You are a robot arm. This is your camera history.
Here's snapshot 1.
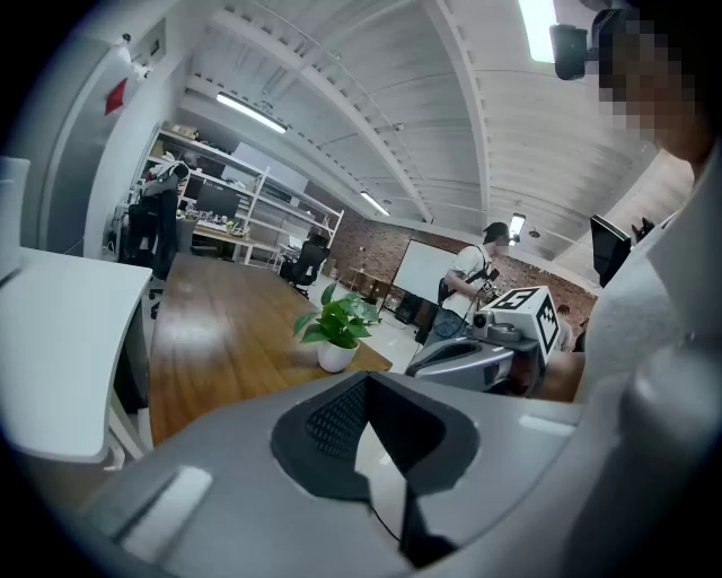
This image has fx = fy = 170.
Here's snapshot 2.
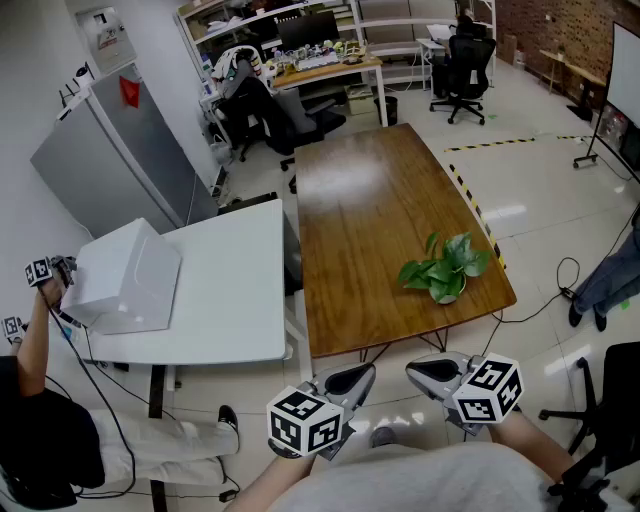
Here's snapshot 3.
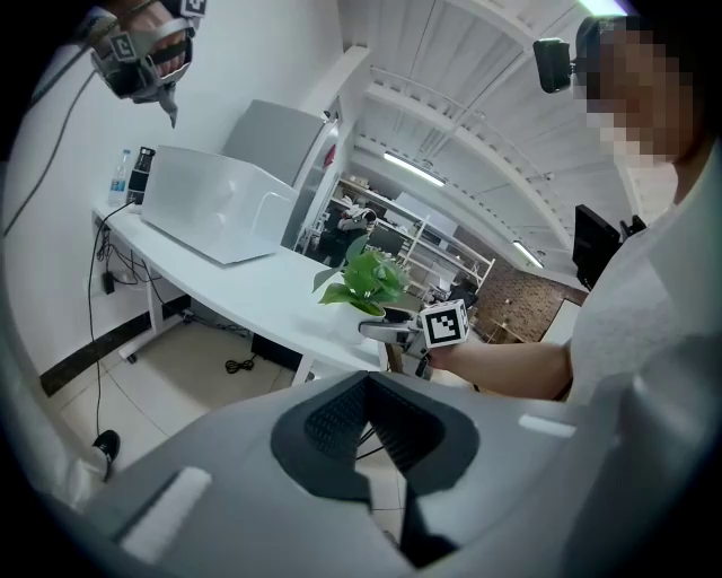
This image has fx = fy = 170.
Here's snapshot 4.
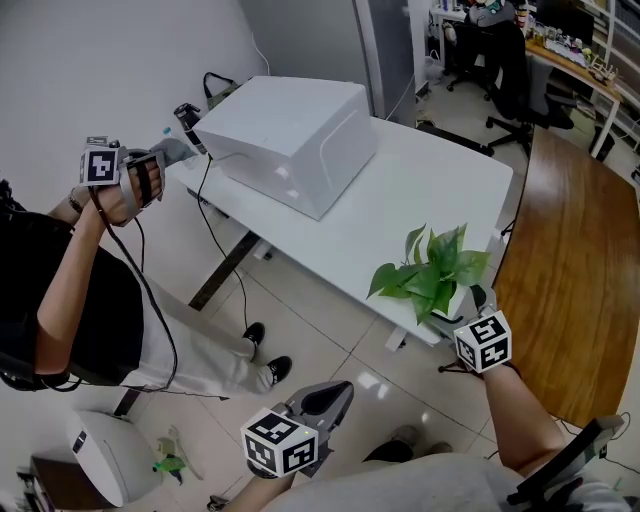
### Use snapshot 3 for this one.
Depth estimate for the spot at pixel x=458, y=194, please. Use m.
3.04 meters

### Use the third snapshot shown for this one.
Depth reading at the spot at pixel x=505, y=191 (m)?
2.14 meters

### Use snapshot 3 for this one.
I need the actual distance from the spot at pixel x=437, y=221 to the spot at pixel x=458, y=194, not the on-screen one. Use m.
1.26 meters

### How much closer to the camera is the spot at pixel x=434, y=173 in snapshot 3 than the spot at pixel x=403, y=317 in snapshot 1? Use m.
1.01 meters

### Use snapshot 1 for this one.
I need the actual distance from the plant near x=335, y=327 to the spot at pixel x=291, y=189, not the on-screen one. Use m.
3.31 meters

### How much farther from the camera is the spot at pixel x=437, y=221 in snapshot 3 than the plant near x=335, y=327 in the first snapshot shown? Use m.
3.91 meters

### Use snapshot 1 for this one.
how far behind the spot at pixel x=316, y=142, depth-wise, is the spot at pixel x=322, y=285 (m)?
1.51 meters

